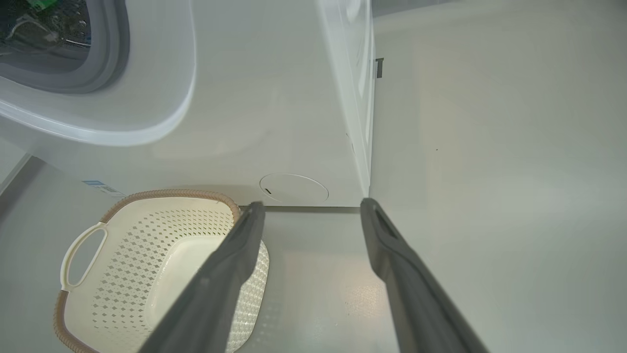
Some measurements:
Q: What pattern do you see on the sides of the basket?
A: The sides are covered in rows of small holes.
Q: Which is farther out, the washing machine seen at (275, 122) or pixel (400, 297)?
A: The washing machine seen at (275, 122) is further.
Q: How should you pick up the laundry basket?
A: Grip it firmly by its rim or the handle opening on its side, and lift it while keeping it level.
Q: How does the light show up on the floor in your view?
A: The floor has a soft sheen, with hazy bright patches where it reflects light.
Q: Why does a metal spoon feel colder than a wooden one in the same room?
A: Metal conducts heat away from your hand faster than wood does, so it feels colder even at the same temperature.
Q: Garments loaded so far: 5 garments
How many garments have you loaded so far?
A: You have loaded 5 garments so far.
